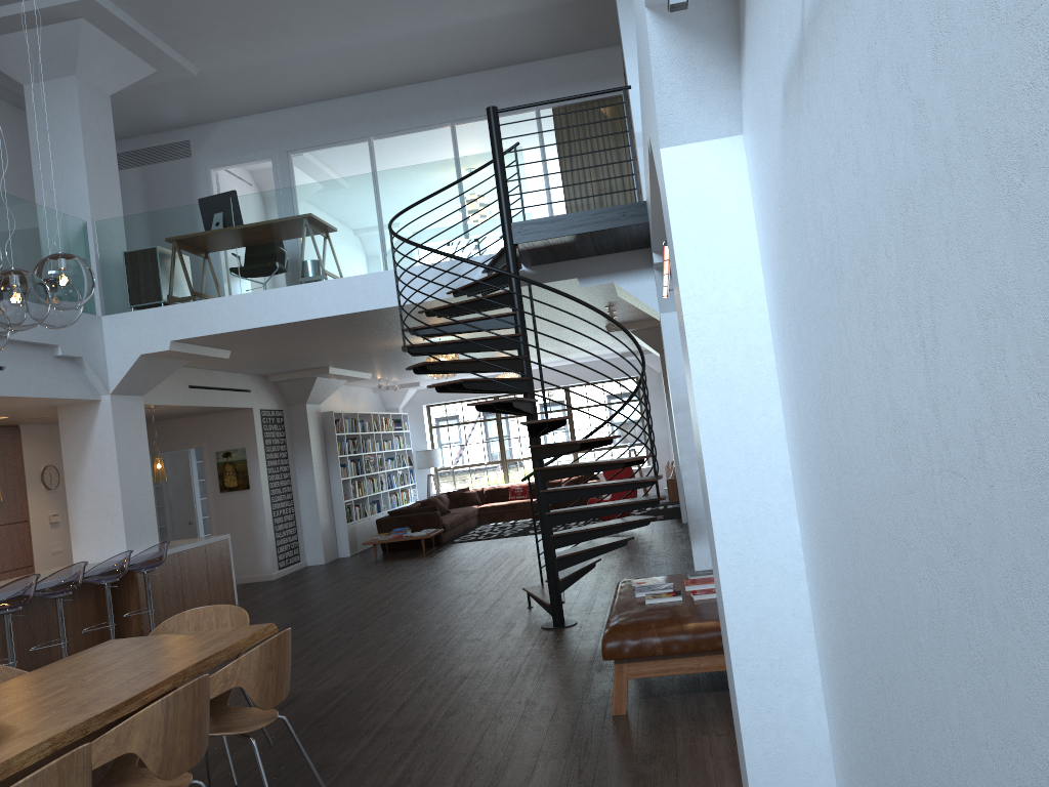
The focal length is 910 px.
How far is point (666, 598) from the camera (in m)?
5.60
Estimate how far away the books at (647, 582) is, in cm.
620.9
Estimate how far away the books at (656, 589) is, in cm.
588.6
